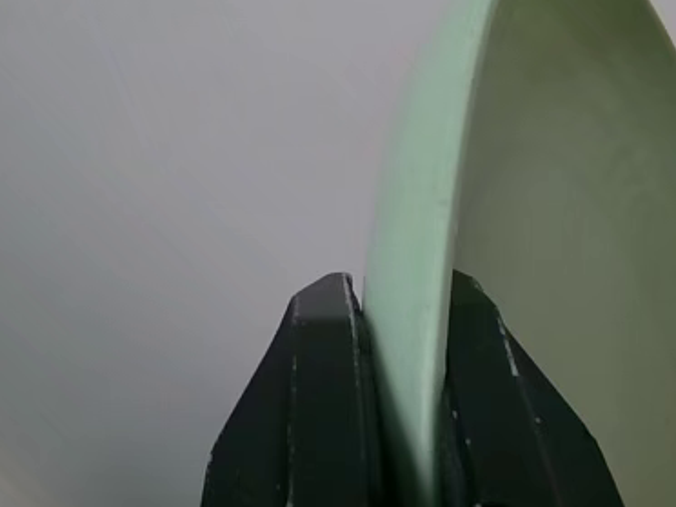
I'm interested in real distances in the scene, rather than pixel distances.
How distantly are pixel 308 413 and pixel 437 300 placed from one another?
0.056 ft

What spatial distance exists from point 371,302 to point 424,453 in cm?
1.7

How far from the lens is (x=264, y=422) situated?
0.214 ft

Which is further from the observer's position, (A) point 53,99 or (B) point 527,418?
(A) point 53,99

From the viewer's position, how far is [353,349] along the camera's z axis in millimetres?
71

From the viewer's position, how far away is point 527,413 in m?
0.065

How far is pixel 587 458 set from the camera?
64 mm

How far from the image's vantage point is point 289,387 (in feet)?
0.222

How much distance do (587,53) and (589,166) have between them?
2.7cm

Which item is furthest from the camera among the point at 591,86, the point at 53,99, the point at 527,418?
the point at 53,99

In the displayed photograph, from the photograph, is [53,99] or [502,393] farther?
[53,99]

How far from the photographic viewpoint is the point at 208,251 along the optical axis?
86.7 cm

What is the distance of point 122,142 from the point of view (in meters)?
0.828

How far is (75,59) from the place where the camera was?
2.600 feet

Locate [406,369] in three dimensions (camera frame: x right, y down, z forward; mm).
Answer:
(7, 11, 70)

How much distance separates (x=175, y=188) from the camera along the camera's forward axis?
833 mm

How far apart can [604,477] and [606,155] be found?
13.1cm

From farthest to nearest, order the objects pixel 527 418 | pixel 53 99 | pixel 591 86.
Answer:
pixel 53 99
pixel 591 86
pixel 527 418

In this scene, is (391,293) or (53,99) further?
(53,99)

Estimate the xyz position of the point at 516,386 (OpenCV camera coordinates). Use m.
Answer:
(0.017, 0.012, 0.067)

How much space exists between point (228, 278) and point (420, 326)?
32.30 inches

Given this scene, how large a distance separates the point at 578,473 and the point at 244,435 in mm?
29

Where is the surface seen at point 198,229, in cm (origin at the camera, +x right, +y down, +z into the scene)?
(-16.6, -2.8, 85.2)
